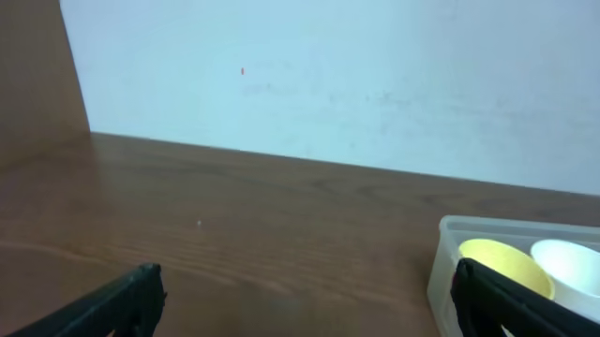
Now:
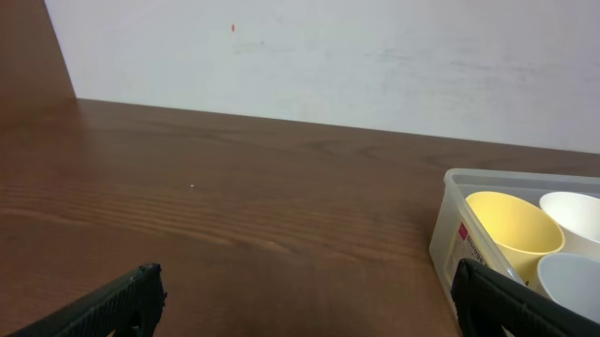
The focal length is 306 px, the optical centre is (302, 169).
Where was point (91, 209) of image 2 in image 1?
[102, 245]
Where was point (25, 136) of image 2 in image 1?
[42, 169]
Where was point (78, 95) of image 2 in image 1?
[92, 129]
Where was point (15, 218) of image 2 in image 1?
[30, 253]
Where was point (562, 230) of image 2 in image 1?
[551, 280]
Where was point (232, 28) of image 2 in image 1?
[242, 70]
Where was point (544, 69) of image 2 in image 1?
[534, 115]
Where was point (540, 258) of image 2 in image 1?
hidden
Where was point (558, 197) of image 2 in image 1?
[548, 245]
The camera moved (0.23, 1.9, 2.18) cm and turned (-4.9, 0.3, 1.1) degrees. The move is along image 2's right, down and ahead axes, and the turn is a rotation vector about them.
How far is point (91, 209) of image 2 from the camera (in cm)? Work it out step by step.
Match in image 1: (102, 245)
Lens distortion: small
Corrected for the turn = (102, 245) rotated by (4.9, -0.3, -1.1) degrees = (105, 222)
Parallax in x = 105 - 91 = 14 px
Pixels from centre = 105 - 302 = -197 px
Depth = (focal length · move right - pixels from centre · move ahead) / parallax = (306 · 0.23 - (-197) · 2.18) / 14 = (70.38 - (-429.46)) / 14 = 499.84 / 14 = 35.7 cm
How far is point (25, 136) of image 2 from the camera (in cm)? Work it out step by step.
Match in image 1: (42, 169)
Lens distortion: small
Corrected for the turn = (42, 169) rotated by (4.9, -0.3, -1.1) degrees = (38, 148)
Parallax in x = 38 - 25 = 13 px
Pixels from centre = 38 - 302 = -264 px
Depth = (focal length · move right - pixels from centre · move ahead) / parallax = (306 · 0.23 - (-264) · 2.18) / 13 = (70.38 - (-575.52)) / 13 = 645.9 / 13 = 49.7 cm
